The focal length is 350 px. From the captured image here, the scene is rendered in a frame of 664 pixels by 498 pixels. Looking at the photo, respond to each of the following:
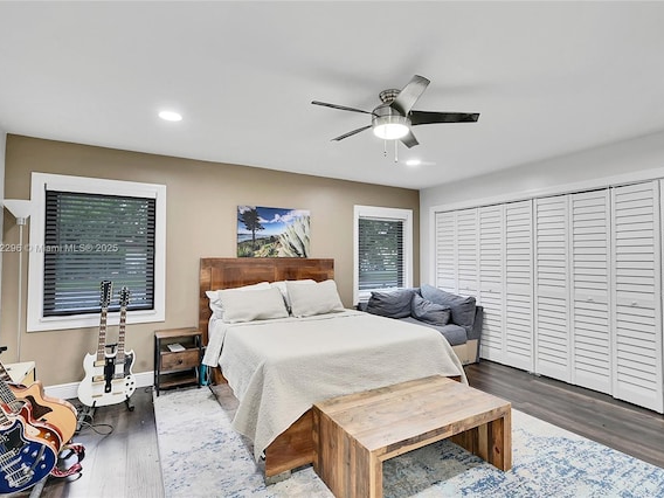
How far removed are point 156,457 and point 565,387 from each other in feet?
12.9

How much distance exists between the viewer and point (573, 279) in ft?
12.5

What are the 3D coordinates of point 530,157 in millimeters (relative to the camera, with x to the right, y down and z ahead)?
(2278, -1052, 3994)

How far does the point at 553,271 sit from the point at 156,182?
4605 mm

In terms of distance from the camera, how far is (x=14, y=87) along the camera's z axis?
246cm

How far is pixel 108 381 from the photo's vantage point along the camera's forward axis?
3197mm

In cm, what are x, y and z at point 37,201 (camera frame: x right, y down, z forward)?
(-277, -45, 343)

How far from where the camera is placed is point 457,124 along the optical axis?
3046 millimetres

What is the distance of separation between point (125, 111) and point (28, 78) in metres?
0.59

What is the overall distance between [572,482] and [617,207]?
8.67 ft

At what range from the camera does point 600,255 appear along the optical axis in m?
3.58

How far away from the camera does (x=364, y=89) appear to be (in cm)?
242

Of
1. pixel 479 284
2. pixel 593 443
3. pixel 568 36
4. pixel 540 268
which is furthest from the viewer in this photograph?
pixel 479 284

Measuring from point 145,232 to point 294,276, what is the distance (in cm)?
180

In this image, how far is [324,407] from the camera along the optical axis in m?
2.31

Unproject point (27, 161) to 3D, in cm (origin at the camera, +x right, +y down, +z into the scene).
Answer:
(-286, -82, 342)

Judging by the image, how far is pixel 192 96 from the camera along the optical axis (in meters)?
2.57

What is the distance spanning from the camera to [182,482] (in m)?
2.23

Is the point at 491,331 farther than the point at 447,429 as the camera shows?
Yes

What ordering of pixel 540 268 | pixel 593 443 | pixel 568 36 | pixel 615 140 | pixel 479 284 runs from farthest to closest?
pixel 479 284 > pixel 540 268 > pixel 615 140 > pixel 593 443 > pixel 568 36

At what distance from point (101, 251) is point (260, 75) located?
2665 millimetres

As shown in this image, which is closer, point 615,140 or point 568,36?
point 568,36
